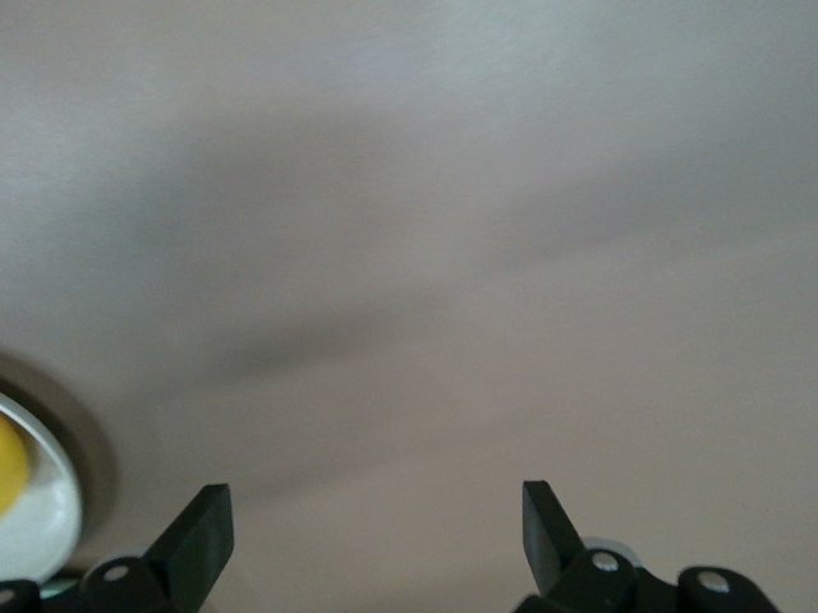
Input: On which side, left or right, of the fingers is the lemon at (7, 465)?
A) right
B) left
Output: B
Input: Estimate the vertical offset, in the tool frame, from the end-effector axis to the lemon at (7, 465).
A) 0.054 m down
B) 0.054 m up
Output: A
